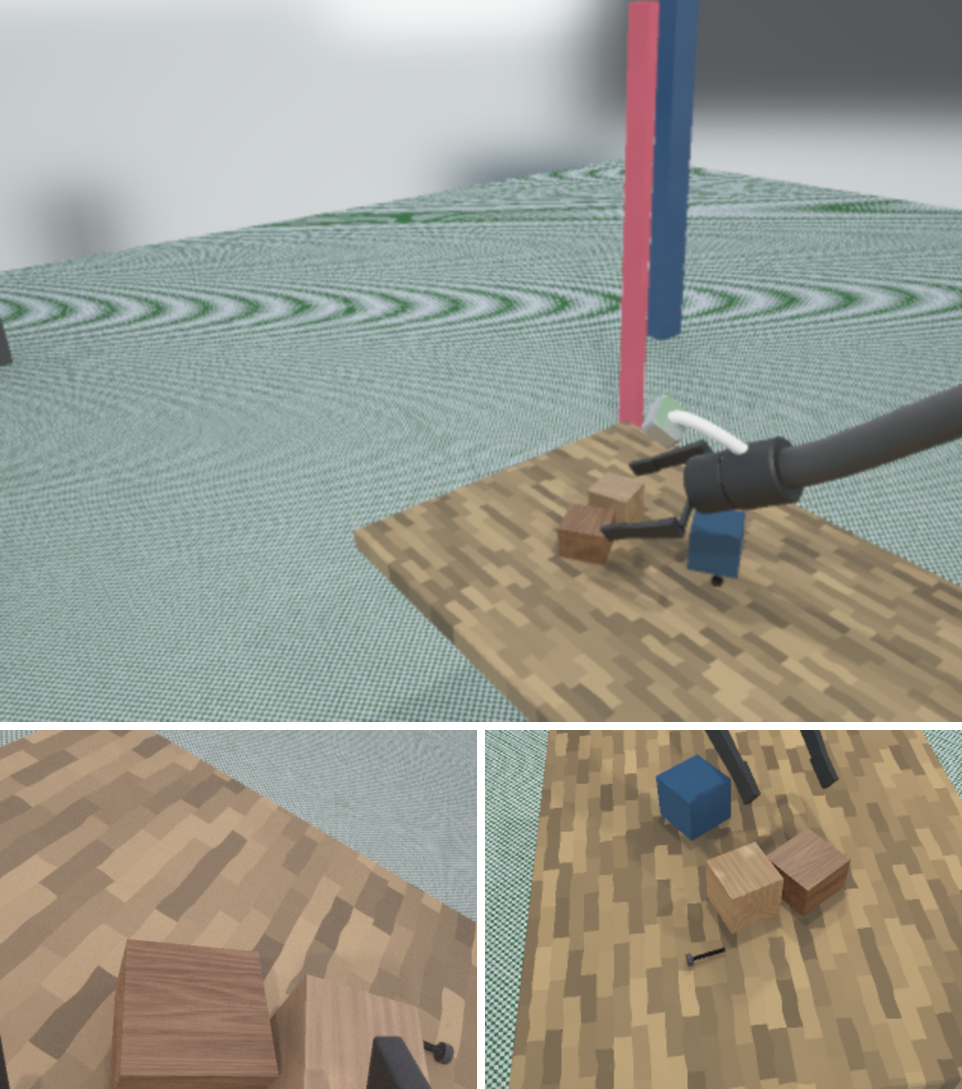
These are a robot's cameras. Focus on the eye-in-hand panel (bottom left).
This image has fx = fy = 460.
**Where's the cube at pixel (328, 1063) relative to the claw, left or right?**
The answer is right.

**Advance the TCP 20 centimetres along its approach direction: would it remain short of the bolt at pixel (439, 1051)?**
No.

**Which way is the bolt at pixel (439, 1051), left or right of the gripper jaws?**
I'd say right.

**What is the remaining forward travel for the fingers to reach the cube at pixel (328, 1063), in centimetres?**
Approx. 4.4 centimetres.

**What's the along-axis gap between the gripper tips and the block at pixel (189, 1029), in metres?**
Approx. 0.054 metres.

